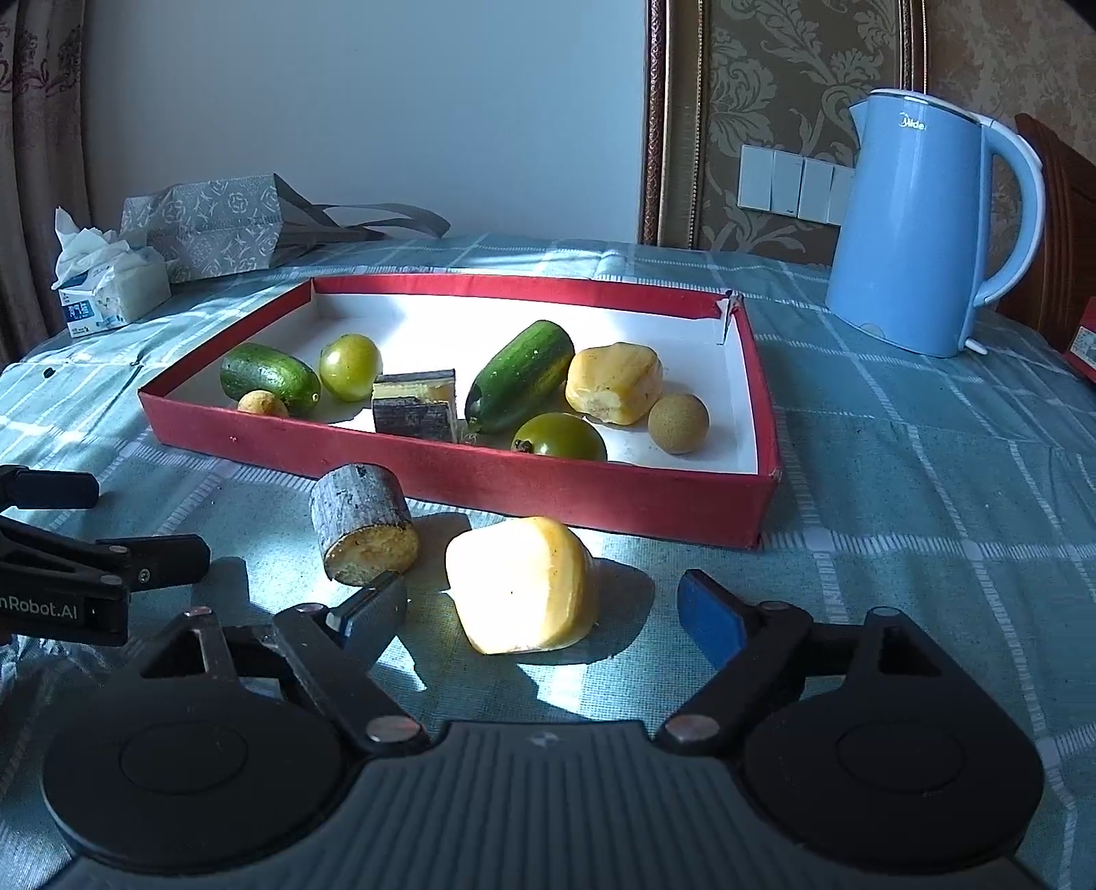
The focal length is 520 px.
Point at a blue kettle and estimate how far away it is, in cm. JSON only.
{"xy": [919, 233], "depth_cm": 31.7}
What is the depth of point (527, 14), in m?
0.524
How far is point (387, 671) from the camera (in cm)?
14.0
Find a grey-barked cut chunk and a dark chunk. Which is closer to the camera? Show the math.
Grey-barked cut chunk: at (359, 523), depth ≈ 14.9 cm
Dark chunk: at (414, 405), depth ≈ 20.7 cm
Depths: 14.9 < 20.7
Closer: grey-barked cut chunk
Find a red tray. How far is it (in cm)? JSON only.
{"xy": [479, 480], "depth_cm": 18.4}
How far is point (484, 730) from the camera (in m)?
0.057
